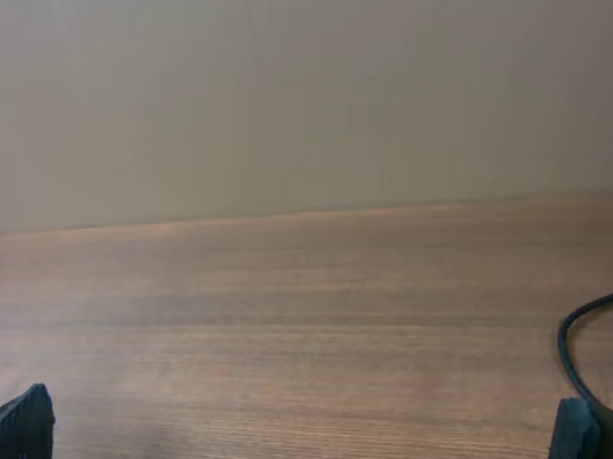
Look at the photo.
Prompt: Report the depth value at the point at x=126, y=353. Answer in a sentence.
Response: The camera sees the point at x=126, y=353 at a depth of 454mm.

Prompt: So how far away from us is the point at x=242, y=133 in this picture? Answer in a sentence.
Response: The point at x=242, y=133 is at a depth of 637mm.

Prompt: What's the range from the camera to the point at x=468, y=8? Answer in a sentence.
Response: By my estimate, the point at x=468, y=8 is 521mm from the camera.

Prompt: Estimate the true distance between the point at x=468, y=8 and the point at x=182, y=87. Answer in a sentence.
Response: Between the point at x=468, y=8 and the point at x=182, y=87, the distance is 329mm.

